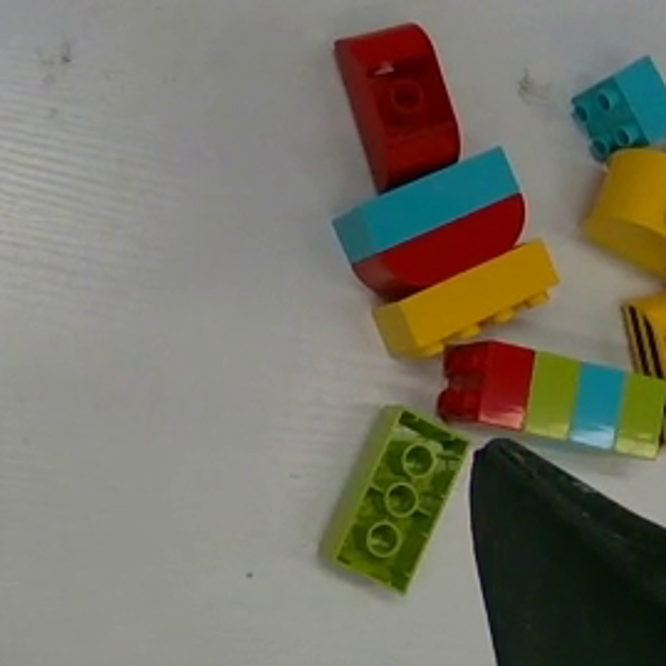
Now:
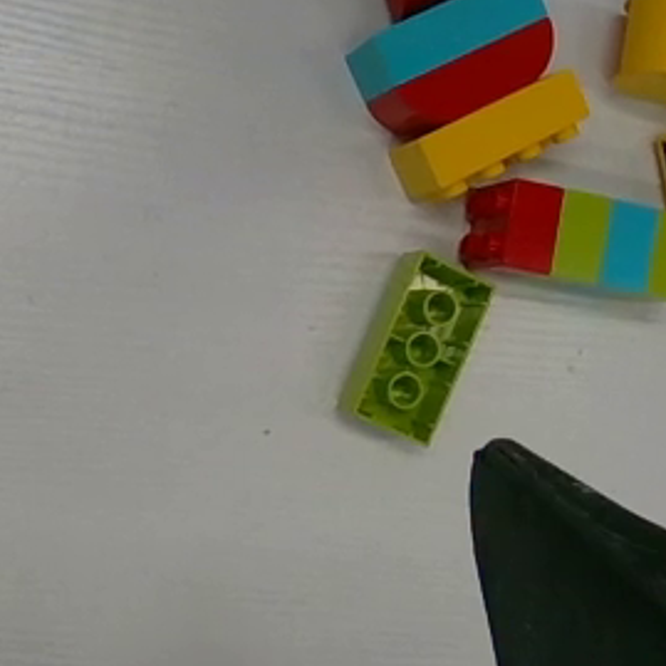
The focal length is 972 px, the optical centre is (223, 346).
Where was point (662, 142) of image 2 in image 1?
[629, 306]
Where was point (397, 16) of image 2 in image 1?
[381, 187]
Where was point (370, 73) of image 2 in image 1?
[355, 237]
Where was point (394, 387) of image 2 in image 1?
[373, 535]
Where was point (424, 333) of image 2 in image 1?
[403, 483]
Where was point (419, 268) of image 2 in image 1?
[398, 421]
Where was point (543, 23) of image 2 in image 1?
[515, 198]
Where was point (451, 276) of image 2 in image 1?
[429, 429]
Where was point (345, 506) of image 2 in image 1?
[324, 651]
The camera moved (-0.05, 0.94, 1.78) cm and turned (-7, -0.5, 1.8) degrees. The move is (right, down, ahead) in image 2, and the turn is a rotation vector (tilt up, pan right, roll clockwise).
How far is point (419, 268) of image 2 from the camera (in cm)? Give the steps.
In image 1: (398, 421)
Lens distortion: small
Corrected for the turn = (398, 421) rotated by (7, 0.5, -1.8) degrees = (407, 296)
Disparity in y = 296 - 268 = 28 px
Pixels from centre = 296 - 346 = -50 px
Depth = (focal length × move down - pixels from centre × move ahead) / disparity = (972 × 0.94 - (-50) × 1.78) / 28 = (913.68 - (-89)) / 28 = 1002.68 / 28 = 35.8 cm
